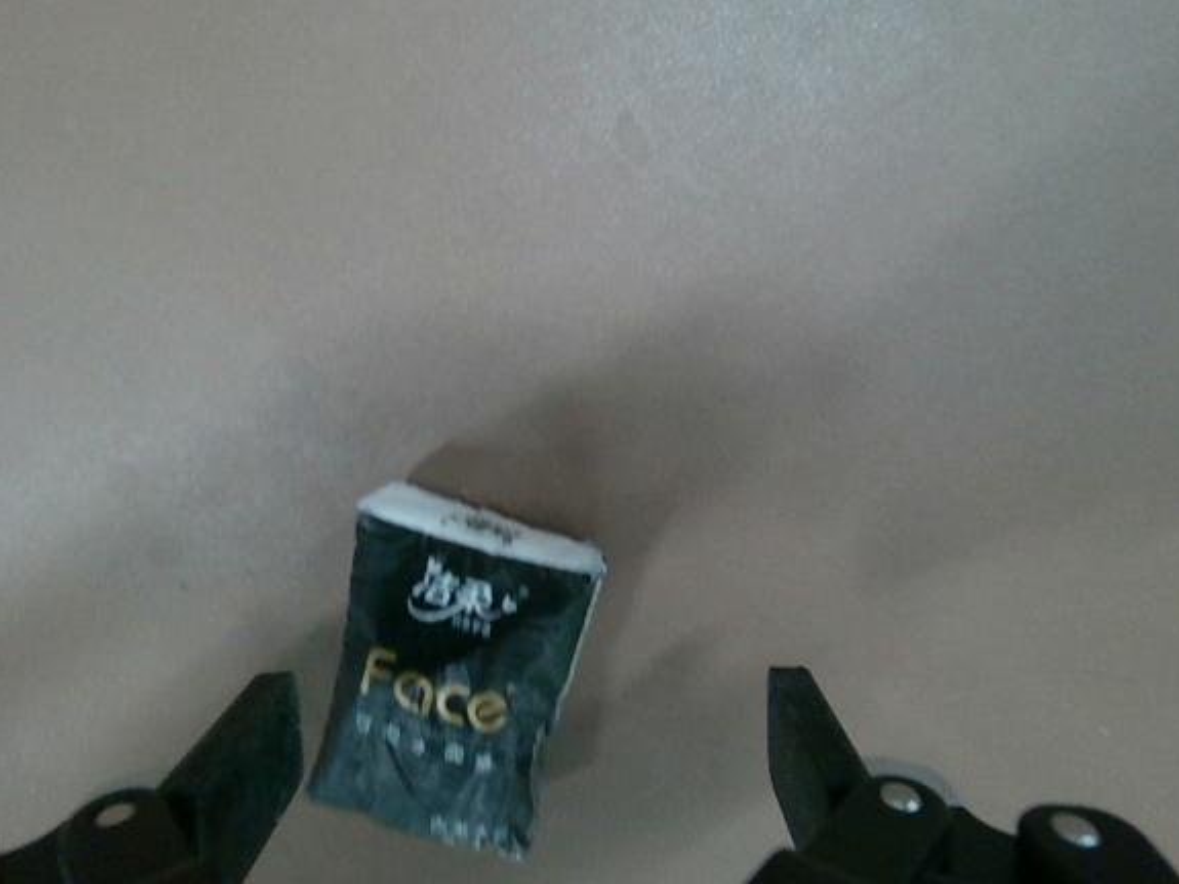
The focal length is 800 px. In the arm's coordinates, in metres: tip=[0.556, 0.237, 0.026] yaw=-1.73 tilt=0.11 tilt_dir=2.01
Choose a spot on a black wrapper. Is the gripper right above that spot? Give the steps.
Black wrapper: pixel (454, 696)
Going straight down, the gripper lands at: (535, 680)
Offset right in the image ≈ -0.018 m
Offset up in the image ≈ -0.003 m
Image right, in the arm's axes = (cos(yaw), sin(yaw)) = (cos(-1.73), sin(-1.73)) = (-0.159, -0.987)
Image up, in the arm's axes = (-sin(yaw), cos(yaw)) = (0.987, -0.159)
Move = offset right · image right + offset up · image up = -0.018 · (-0.159, -0.987) + (-0.003) · (0.987, -0.159) = (0.000, 0.018) m
Goal = tip + move = (0.556, 0.237) + (0.000, 0.018) = (0.556, 0.255) m
Length of the move = √(0.000² + 0.018²) = 0.018 m
Lined up (within 0.02 m)? 0.018 < 0.02, so yes
